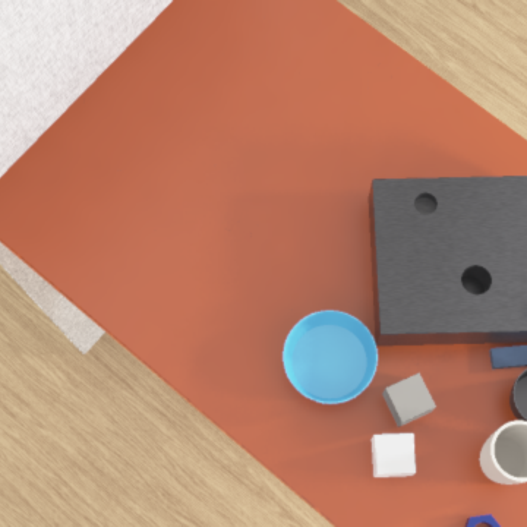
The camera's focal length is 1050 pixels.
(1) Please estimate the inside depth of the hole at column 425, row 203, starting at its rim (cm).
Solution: 1.5 cm
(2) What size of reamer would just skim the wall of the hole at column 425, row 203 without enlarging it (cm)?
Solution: 2.6 cm
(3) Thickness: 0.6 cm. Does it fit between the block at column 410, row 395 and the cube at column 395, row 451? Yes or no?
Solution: yes
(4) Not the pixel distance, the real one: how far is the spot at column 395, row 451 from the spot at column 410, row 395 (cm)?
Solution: 6.2 cm
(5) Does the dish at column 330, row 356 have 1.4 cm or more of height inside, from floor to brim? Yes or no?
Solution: yes
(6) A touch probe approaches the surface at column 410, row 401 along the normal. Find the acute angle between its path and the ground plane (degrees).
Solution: 90°
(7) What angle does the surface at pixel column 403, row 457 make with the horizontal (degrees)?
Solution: 0°
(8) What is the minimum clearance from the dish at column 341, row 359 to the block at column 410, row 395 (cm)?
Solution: 1.8 cm
